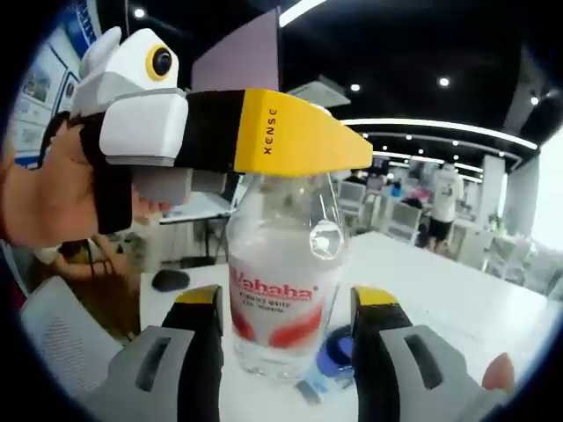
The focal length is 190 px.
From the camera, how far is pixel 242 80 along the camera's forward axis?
0.52 meters

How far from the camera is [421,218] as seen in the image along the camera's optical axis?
2.09m

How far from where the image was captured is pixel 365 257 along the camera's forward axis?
0.69 m

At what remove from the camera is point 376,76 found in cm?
223.0

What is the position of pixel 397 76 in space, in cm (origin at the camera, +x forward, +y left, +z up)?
(201.2, -176.3, 208.0)

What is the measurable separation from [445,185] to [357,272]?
7.647 feet

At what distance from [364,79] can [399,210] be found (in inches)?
87.93

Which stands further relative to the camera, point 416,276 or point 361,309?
point 416,276

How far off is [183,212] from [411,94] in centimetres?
375.1

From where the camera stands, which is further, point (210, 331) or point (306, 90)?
point (306, 90)

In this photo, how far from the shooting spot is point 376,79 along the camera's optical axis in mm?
2315

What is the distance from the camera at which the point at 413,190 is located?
267.9cm

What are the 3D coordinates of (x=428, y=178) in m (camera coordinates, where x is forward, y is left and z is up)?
(2.448, -2.410, 0.492)

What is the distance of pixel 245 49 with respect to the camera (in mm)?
462

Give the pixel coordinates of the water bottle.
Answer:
[282,281]

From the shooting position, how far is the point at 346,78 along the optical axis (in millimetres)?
2544

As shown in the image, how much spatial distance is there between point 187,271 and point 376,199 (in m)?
3.72

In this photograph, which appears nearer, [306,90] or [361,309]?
[361,309]
